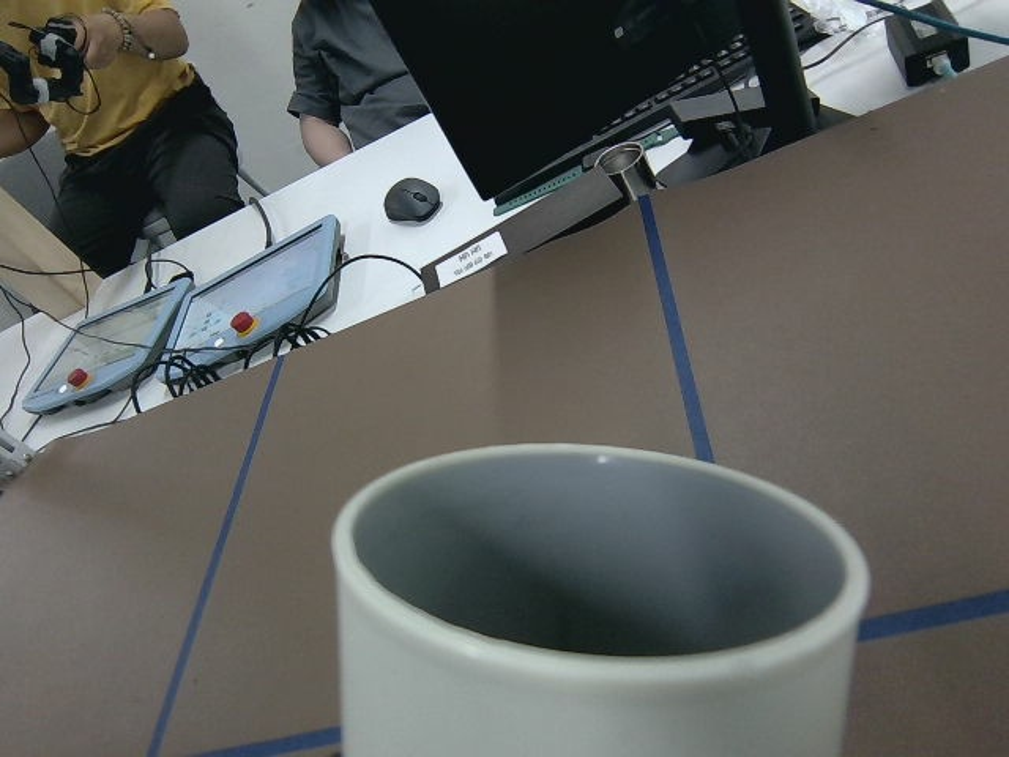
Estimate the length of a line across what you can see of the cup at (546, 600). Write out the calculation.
Physical size: about 7.6 cm
Endpoints: (338, 600), (866, 600)
Size in the image = 866 - 338 = 528 px
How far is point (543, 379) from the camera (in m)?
0.550
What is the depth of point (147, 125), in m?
1.738
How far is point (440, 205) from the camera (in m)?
1.045
